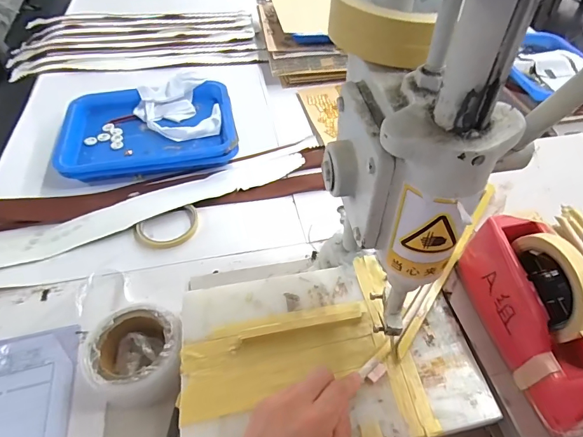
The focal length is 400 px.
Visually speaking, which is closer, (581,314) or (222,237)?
(581,314)

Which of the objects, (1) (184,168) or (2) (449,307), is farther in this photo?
(1) (184,168)

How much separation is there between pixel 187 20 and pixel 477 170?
3.332 ft

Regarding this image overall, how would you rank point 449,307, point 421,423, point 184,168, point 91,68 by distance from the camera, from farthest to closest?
point 91,68, point 184,168, point 449,307, point 421,423

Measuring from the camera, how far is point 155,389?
412mm

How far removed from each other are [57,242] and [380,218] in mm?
493

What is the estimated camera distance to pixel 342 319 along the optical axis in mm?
431

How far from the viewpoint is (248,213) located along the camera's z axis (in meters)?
0.619

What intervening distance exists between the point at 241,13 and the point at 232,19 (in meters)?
0.033

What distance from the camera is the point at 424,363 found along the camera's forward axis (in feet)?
1.317

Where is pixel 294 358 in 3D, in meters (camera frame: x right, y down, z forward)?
(0.003, 0.143, 0.405)

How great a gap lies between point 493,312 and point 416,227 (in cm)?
21.1

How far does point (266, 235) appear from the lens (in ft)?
1.955

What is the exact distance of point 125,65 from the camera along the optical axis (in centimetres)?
89.3

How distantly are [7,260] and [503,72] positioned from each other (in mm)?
615

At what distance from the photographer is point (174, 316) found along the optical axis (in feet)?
1.520

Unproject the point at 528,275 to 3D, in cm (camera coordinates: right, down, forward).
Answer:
(23.0, 5.6, 37.0)

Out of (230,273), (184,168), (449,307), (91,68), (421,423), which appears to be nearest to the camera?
(421,423)

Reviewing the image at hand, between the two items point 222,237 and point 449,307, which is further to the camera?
point 222,237

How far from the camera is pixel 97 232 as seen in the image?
589mm

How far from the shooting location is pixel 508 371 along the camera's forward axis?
39.2 centimetres

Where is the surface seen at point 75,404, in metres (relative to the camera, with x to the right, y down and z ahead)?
(-0.230, 0.199, 0.443)

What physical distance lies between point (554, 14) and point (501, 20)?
2445 mm
